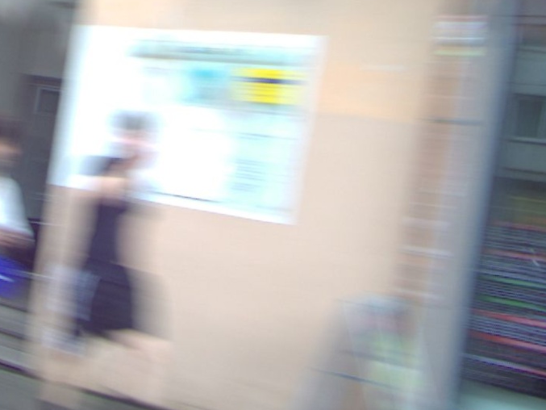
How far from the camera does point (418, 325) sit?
477 cm

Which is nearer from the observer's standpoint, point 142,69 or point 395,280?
point 395,280

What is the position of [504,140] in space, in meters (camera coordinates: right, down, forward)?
(1.25, -0.34, 4.86)

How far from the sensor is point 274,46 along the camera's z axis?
528 cm

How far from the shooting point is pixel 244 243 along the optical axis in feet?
17.2

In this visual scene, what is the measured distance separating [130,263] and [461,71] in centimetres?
213

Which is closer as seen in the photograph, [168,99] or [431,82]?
[431,82]

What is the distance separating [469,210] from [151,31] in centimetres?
238

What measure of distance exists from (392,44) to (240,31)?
97cm

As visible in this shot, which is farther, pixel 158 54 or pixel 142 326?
pixel 158 54

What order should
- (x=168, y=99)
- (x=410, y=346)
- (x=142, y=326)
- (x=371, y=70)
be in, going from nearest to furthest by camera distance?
(x=142, y=326) < (x=410, y=346) < (x=371, y=70) < (x=168, y=99)

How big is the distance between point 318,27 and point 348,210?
3.70 feet

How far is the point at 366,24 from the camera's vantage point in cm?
514

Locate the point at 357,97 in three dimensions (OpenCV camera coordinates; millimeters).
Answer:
(494, -633, 5113)

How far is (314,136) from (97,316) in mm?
1819

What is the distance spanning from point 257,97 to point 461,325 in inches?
70.3

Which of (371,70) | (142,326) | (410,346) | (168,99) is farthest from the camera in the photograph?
(168,99)

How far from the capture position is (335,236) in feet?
16.7

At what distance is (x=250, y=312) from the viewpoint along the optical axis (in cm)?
521

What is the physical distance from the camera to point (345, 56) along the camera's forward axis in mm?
5138

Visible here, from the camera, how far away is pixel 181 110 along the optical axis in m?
5.45

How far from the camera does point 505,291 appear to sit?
4.85 m

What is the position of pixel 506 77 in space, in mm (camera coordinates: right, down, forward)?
(1264, -692, 4909)
